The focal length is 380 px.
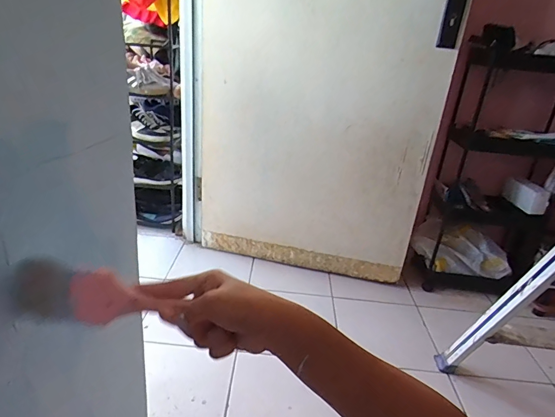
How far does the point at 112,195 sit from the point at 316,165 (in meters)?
0.887

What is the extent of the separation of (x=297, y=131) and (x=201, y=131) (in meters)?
0.406

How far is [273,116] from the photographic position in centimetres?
133.3

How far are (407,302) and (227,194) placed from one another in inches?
32.32

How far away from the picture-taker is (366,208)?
138.0cm

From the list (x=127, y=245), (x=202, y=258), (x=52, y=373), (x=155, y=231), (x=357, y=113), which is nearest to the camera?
(x=52, y=373)

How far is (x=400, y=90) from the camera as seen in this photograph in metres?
1.231

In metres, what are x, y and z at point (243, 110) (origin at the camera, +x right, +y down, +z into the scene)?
(-0.124, -0.353, 1.365)

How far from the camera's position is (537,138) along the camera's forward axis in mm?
1292

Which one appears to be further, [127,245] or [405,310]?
[405,310]

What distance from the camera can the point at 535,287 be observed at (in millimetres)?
814

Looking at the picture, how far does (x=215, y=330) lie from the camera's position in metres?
0.370

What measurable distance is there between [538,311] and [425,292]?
0.416 metres

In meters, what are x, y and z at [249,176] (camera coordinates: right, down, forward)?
(-0.107, -0.125, 1.473)

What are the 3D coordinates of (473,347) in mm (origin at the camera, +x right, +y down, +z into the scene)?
(525, 370, 1018)

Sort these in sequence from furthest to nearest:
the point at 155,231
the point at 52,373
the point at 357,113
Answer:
the point at 155,231
the point at 357,113
the point at 52,373

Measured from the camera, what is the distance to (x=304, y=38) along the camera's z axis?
126.5cm

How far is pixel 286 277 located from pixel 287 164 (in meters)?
0.465

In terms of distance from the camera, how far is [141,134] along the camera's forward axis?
159.9 cm

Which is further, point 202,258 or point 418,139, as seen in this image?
point 202,258

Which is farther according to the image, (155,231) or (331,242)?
(155,231)

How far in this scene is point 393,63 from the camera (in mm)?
1205

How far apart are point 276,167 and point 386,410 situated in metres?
1.110
